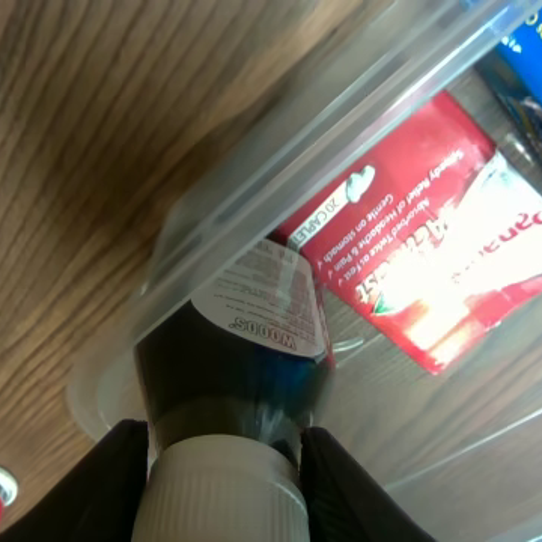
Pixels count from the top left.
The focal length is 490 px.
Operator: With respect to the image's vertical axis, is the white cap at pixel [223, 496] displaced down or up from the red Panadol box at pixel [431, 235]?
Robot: down
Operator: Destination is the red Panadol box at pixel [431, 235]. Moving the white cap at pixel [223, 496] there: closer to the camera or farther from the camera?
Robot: farther
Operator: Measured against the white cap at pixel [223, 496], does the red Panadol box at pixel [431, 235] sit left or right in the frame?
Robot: right
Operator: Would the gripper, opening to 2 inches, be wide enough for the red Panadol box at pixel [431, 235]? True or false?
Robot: false
